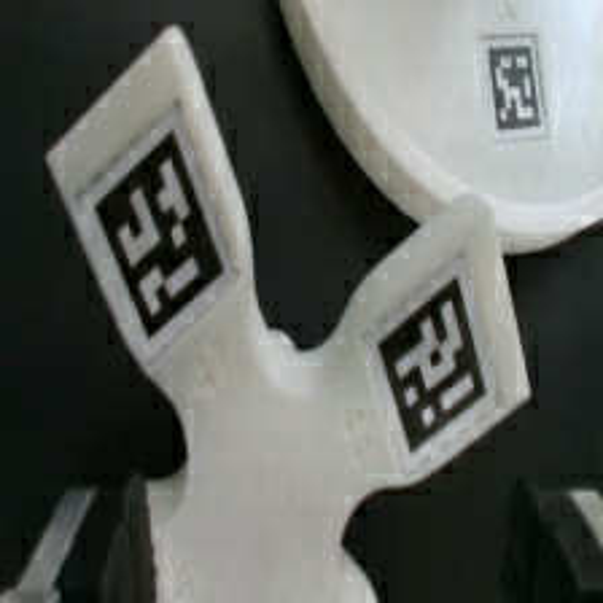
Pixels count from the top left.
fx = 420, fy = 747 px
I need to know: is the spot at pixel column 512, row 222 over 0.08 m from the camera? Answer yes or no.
Yes.
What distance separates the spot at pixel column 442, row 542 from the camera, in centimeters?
~15.6 cm.
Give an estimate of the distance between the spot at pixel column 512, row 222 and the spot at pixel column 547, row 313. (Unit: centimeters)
~3.6 cm.
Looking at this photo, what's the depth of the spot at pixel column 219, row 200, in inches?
~3.6 in.
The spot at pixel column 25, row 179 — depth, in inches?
~5.5 in.
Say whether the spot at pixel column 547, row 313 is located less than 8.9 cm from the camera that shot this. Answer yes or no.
No.
